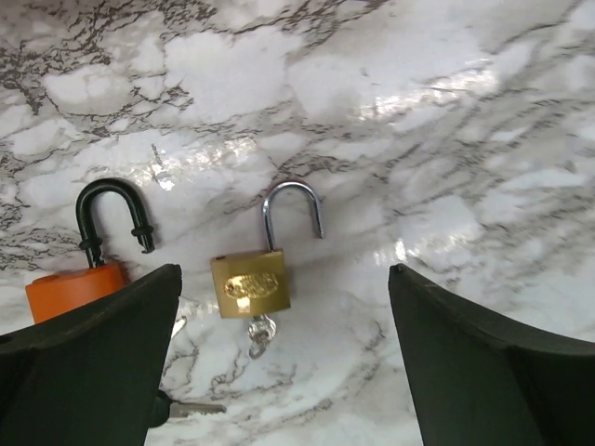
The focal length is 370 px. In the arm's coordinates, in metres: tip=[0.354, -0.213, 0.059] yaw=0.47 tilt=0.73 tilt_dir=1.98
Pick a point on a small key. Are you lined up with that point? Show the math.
Small key: at (165, 409)
Going straight down, the gripper lands at: (284, 255)
Gap right in the image ≈ -0.068 m
Gap up in the image ≈ -0.089 m
Image right, in the arm's axes = (cos(yaw), sin(yaw)) = (cos(0.47), sin(0.47)) = (0.892, 0.453)
Image up, in the arm's axes = (-sin(yaw), cos(yaw)) = (-0.453, 0.892)
Move = gap right × image right + gap up × image up = -0.068 × (0.892, 0.453) + (-0.089) × (-0.453, 0.892) = (-0.020, -0.110) m
New position = tip + move = (0.354, -0.213) + (-0.020, -0.110) = (0.334, -0.323) m
Distance to move = √((-0.020)² + (-0.110)²) = 0.112 m
Lined up (within 0.02 m)? 0.112 ≥ 0.02, so no
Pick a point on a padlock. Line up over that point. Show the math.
Padlock: at (54, 295)
Going straight down, the gripper lands at: (284, 255)
Gap right in the image ≈ -0.110 m
Gap up in the image ≈ -0.015 m
Image right, in the arm's axes = (cos(yaw), sin(yaw)) = (cos(0.47), sin(0.47)) = (0.892, 0.453)
Image up, in the arm's axes = (-sin(yaw), cos(yaw)) = (-0.453, 0.892)
Move = gap right × image right + gap up × image up = -0.110 × (0.892, 0.453) + (-0.015) × (-0.453, 0.892) = (-0.091, -0.063) m
New position = tip + move = (0.354, -0.213) + (-0.091, -0.063) = (0.263, -0.276) m
Distance to move = √((-0.091)² + (-0.063)²) = 0.111 m
Lined up already (within 0.02 m)? 0.111 ≥ 0.02, so no
